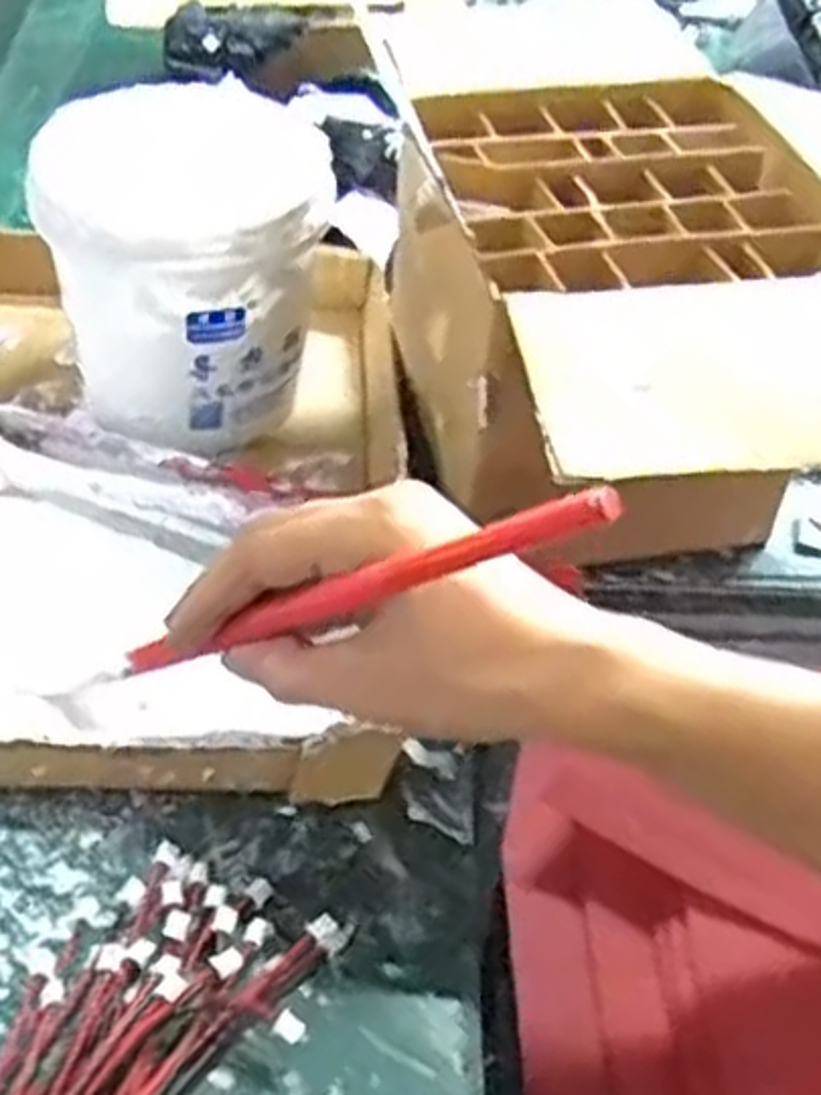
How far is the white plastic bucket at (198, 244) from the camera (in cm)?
56.8
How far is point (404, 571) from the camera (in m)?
0.37
